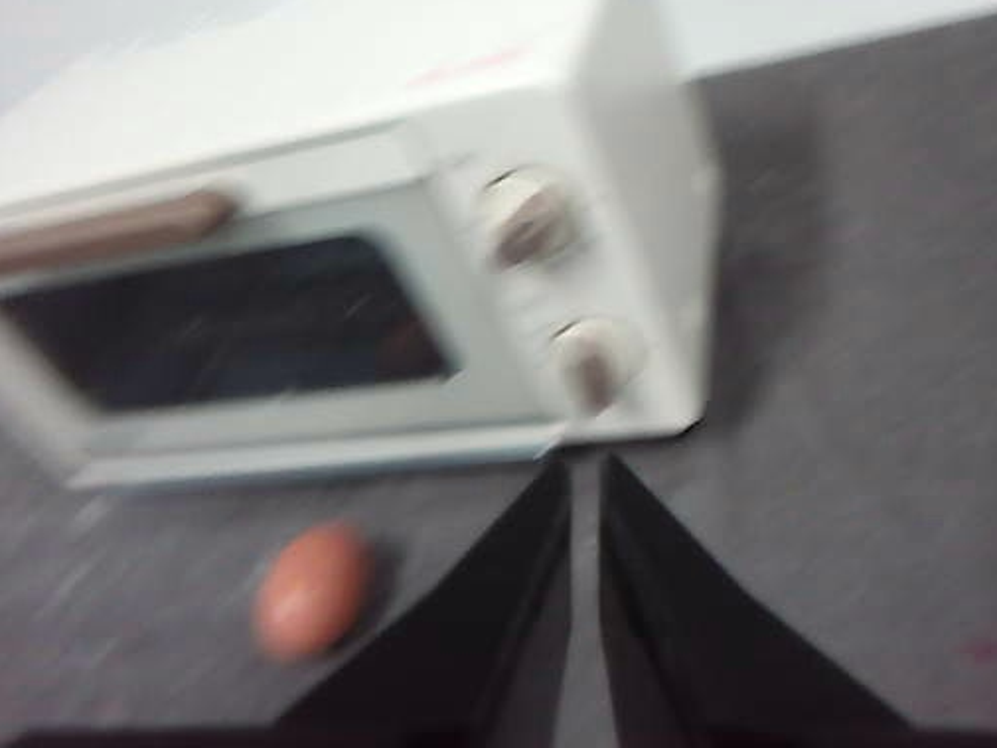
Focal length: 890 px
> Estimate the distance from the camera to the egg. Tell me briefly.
Close to 37.6 cm.
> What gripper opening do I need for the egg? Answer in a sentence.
It measures about 4.2 cm.
